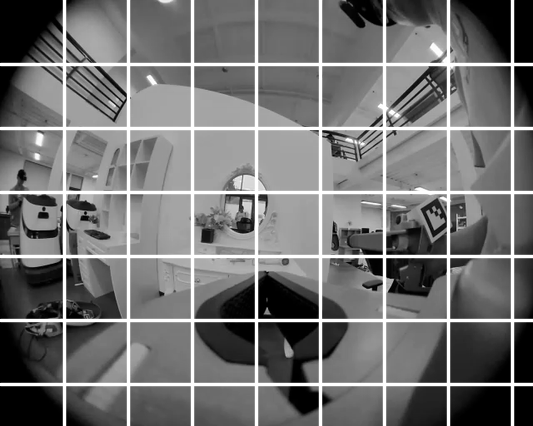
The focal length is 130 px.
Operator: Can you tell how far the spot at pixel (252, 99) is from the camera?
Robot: approximately 3616 mm
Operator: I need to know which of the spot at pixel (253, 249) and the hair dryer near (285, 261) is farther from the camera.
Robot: the spot at pixel (253, 249)
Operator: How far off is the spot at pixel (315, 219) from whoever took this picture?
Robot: approximately 1239 mm
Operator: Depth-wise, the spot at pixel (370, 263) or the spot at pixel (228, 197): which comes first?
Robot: the spot at pixel (370, 263)
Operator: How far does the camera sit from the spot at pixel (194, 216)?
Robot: approximately 1086 mm
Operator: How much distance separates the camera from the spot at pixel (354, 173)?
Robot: approximately 3108 mm
